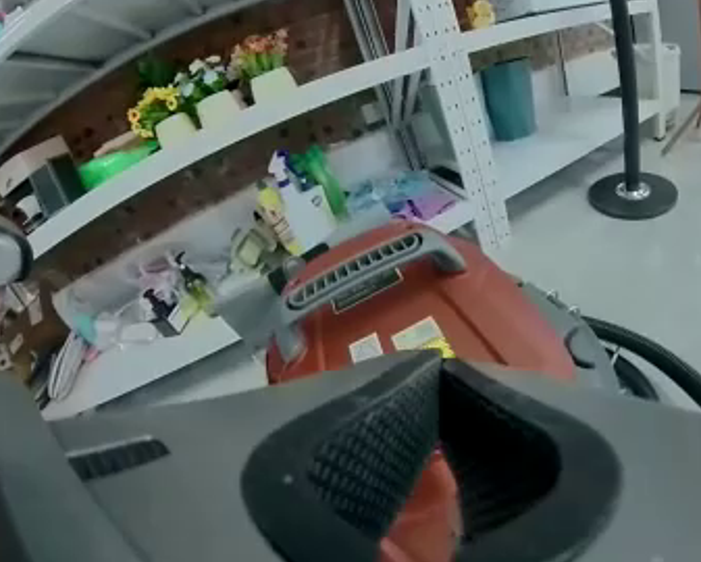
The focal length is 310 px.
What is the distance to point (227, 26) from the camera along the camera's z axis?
37.72 inches

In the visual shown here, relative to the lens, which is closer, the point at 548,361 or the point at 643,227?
the point at 548,361

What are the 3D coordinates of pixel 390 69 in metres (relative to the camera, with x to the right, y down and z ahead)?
(0.063, -0.450, 0.577)

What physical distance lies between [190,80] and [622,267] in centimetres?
120.4

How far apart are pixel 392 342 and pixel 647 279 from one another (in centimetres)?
70.1

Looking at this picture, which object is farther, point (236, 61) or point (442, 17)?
point (236, 61)

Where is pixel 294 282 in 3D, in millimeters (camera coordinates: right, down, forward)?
(-54, 2, 318)

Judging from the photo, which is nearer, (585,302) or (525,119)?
(585,302)

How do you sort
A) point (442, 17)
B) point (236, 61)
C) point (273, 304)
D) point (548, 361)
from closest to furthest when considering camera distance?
point (548, 361), point (273, 304), point (442, 17), point (236, 61)

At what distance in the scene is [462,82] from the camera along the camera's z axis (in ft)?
1.988

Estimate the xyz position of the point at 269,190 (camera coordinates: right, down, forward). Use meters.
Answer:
(-0.239, -0.248, 0.898)

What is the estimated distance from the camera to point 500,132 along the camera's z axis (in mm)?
969

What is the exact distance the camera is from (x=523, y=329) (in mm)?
180

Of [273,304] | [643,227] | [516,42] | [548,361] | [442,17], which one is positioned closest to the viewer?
[548,361]

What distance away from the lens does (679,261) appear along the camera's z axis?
0.487 meters

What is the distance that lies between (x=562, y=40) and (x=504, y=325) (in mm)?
1858

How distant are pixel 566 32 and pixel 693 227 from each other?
137.8 centimetres

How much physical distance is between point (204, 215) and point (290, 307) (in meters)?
1.255

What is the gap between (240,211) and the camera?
4.331 feet

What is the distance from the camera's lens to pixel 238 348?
1024 mm

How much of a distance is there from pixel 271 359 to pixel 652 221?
3.176ft

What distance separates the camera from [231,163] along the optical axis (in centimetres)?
123.1

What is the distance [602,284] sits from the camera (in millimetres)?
585
